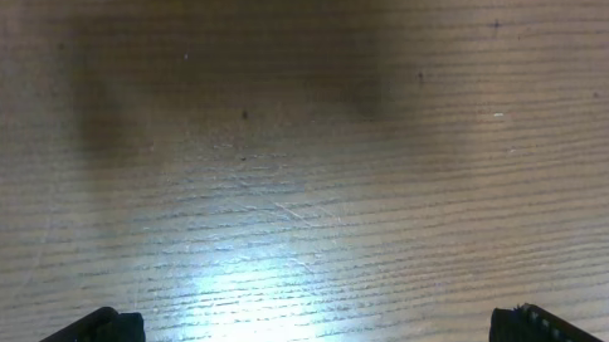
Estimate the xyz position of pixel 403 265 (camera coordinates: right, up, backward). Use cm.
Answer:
(4.2, -4.0, -16.9)

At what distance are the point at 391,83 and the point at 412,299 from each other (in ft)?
0.299

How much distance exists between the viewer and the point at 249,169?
0.151 meters

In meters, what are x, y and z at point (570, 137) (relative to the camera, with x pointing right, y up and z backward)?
(0.118, 0.015, -0.177)

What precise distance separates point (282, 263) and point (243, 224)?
2.2cm

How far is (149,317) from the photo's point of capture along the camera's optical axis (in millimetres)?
151

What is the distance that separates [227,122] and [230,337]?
0.273ft

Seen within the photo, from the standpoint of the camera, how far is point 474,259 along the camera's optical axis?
0.577ft

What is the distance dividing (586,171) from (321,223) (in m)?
0.126

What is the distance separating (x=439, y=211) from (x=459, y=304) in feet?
0.149

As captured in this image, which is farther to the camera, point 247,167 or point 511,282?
point 511,282

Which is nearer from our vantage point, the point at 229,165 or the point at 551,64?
the point at 229,165

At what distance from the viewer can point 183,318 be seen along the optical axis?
6.05 inches

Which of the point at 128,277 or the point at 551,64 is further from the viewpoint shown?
the point at 551,64

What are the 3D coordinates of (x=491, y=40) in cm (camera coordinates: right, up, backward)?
(7.5, 5.2, -16.3)

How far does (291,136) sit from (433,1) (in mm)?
74

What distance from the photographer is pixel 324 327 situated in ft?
0.544

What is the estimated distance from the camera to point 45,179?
13.8 cm

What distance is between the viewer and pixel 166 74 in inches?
5.54

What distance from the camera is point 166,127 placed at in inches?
5.63

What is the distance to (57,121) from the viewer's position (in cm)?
13.6
